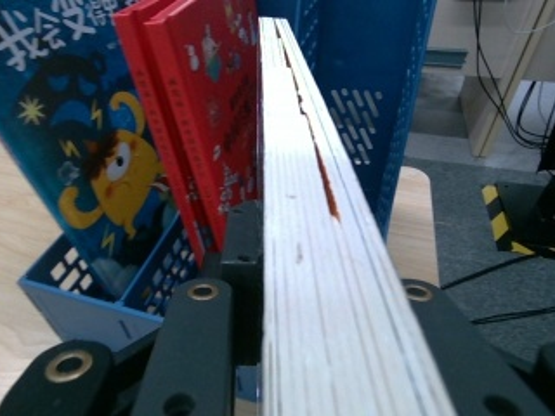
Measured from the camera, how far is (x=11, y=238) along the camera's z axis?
0.413 m

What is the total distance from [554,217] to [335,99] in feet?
3.950

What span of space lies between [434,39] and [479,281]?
0.820 meters

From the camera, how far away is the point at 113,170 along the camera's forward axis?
0.296m

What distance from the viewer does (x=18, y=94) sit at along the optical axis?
218 millimetres

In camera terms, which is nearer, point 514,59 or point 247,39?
point 247,39

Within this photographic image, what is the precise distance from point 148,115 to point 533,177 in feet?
5.346

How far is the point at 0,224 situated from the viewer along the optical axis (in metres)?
0.431

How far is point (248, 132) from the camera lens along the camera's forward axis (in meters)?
0.308

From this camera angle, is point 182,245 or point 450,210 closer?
point 182,245

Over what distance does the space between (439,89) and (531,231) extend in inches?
43.14

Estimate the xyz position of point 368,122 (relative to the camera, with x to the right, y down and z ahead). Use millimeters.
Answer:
(92, -87, 388)

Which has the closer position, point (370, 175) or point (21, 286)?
point (21, 286)

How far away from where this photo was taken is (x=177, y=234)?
0.313m

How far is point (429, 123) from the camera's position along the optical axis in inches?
69.96

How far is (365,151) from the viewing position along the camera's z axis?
16.20 inches

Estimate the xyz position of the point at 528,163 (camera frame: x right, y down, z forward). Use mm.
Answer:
(984, -174, 1533)

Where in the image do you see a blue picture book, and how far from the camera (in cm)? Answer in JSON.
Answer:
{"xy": [52, 111], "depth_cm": 24.1}
